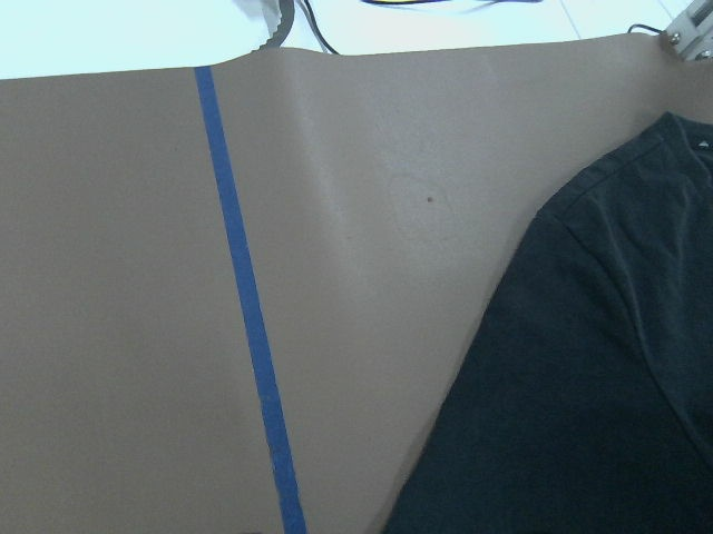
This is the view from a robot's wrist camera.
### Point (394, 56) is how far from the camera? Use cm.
36.0 cm

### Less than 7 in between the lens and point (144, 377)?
nope

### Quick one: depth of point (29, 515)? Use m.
0.224 m

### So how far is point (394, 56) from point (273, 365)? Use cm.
22.9 cm

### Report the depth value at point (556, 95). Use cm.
37.6 cm

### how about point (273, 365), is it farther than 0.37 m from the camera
nope

